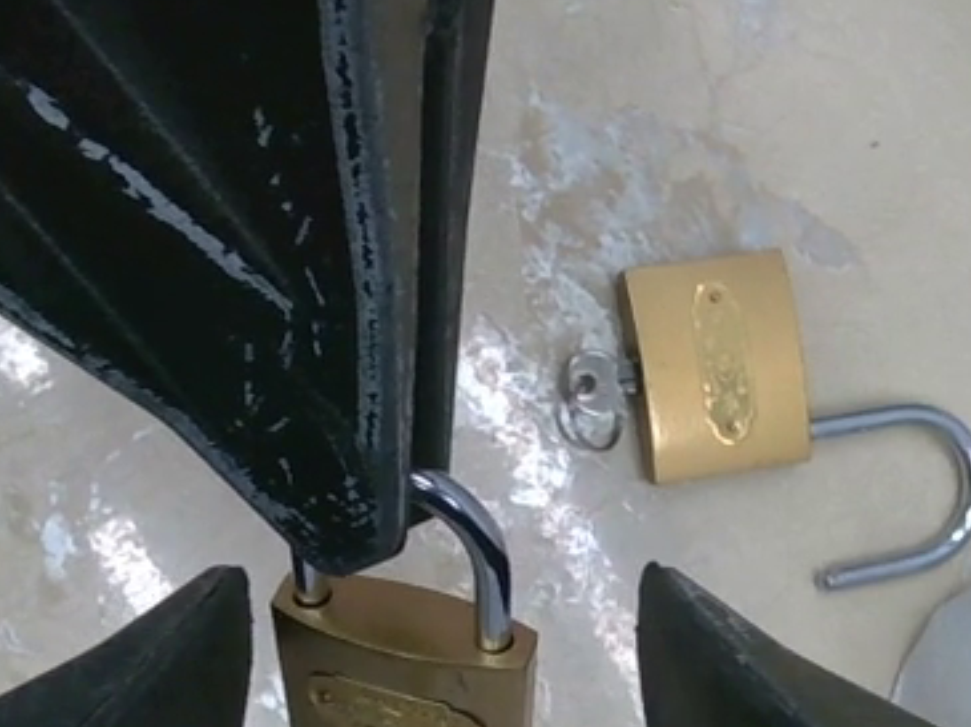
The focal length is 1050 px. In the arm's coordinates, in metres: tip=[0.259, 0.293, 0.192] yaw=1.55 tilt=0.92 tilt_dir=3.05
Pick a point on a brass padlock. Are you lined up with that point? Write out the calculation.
Brass padlock: pixel (411, 685)
Spot straight below the gripper: (442, 589)
Error right in the picture ~ -0.005 m
Error up in the picture ~ -0.012 m
Picture right, in the arm's axes = (cos(yaw), sin(yaw)) = (cos(1.55), sin(1.55)) = (0.021, 1.000)
Picture up, in the arm's axes = (-sin(yaw), cos(yaw)) = (-1.000, 0.021)
Move = error right * picture right + error up * picture up = -0.005 * (0.021, 1.000) + (-0.012) * (-1.000, 0.021) = (0.012, -0.005) m
Goal = tip + move = (0.259, 0.293) + (0.012, -0.005) = (0.271, 0.288) m
Distance to move = sqrt(0.012**2 + (-0.005)**2) = 0.013 m
Lined up (within 0.02 m)? 0.013 < 0.02, so yes
